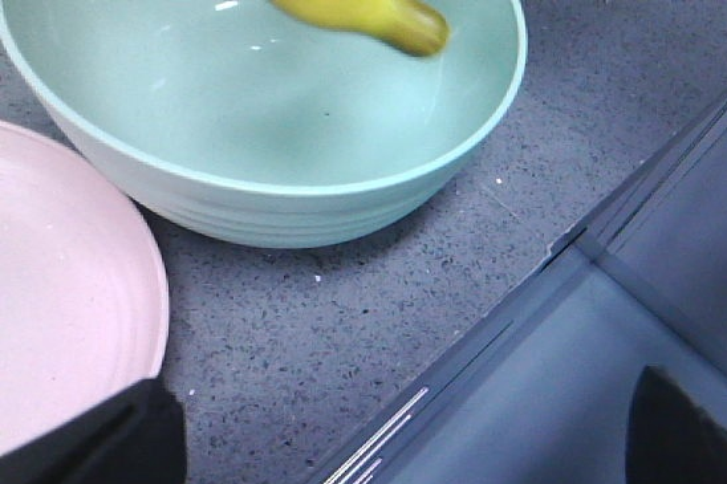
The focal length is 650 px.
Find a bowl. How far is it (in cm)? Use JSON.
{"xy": [263, 129], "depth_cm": 32.4}
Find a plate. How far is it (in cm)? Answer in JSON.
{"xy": [84, 288], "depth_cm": 26.8}
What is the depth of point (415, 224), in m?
0.33
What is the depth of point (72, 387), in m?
0.25
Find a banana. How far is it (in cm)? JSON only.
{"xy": [407, 25], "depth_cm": 32.4}
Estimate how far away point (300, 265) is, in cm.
29.9
